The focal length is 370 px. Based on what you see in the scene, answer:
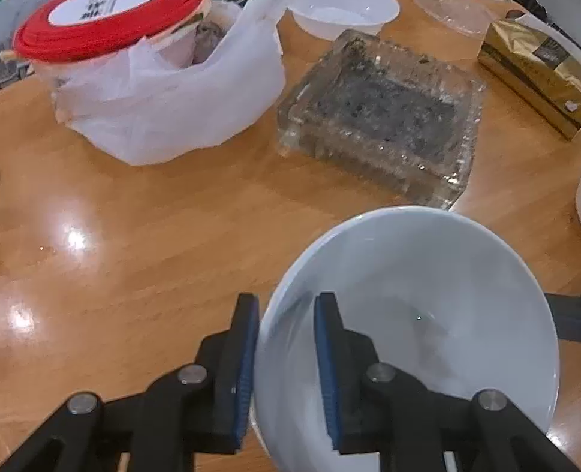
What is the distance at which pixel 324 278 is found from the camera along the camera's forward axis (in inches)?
5.11

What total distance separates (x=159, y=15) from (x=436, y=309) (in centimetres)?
25.6

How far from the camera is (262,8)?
0.714 ft

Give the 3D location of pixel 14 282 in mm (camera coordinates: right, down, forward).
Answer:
(-222, 42, 233)

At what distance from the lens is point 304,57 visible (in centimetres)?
36.4

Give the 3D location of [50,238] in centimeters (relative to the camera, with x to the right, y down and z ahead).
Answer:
(-19.5, 0.5, 25.3)

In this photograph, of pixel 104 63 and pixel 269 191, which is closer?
pixel 104 63

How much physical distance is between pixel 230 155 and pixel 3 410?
0.278 m

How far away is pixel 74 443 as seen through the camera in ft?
0.186

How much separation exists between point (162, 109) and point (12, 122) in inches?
9.80

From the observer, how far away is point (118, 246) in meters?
0.253

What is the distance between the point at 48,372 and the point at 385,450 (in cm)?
24.0

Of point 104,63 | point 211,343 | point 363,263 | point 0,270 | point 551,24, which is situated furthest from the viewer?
point 551,24

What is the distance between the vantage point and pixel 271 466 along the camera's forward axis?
18.8 cm

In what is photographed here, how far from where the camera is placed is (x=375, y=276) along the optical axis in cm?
14.6

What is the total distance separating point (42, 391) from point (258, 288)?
0.174 metres

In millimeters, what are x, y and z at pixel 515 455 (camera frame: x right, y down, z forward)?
(47, 47, 56)

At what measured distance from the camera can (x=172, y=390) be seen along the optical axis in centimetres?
7.7

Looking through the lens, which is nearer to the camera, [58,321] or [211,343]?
[211,343]

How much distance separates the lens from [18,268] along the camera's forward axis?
9.39 inches

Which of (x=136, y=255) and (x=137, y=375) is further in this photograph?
(x=136, y=255)

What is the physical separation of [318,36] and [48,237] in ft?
1.153

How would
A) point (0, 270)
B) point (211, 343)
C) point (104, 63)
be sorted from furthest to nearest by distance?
point (0, 270), point (104, 63), point (211, 343)
